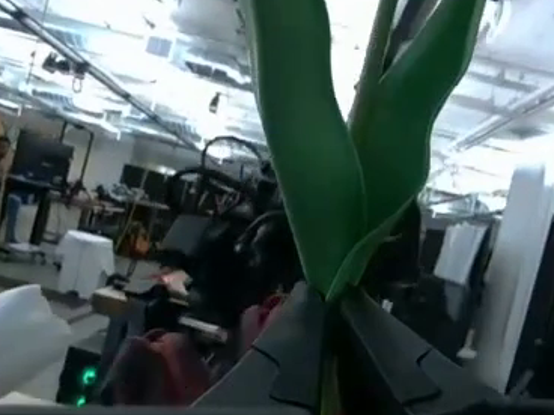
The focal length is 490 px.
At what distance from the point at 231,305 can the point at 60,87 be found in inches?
224.85

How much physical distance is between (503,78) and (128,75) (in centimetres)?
381.0

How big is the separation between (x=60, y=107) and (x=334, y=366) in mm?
5892

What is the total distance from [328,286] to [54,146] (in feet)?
18.497

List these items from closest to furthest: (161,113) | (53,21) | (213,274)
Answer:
1. (213,274)
2. (53,21)
3. (161,113)

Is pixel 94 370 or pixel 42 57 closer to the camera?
pixel 94 370

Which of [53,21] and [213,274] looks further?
[53,21]

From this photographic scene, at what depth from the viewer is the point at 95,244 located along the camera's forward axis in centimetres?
472.8

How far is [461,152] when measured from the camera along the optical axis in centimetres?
473.9

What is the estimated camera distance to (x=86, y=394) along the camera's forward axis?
1925 mm

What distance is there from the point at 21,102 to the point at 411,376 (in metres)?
5.993

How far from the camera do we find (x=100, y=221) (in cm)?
529.6

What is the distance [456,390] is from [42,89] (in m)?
6.000

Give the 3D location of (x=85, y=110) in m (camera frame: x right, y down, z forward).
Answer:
(-2.106, -1.062, 5.421)

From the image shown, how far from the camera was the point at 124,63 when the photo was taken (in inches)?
212.19

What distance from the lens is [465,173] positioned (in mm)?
4679

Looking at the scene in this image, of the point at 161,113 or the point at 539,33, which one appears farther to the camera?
the point at 161,113

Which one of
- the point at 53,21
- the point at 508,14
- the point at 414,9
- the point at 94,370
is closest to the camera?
the point at 94,370

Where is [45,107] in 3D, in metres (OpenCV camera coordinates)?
(-2.495, -1.078, 5.332)

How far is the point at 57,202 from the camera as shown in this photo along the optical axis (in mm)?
5179

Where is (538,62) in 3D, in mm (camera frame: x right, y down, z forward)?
(1996, -1108, 3712)

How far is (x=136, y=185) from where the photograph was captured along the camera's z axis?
5.400 m

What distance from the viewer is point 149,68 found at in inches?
215.25
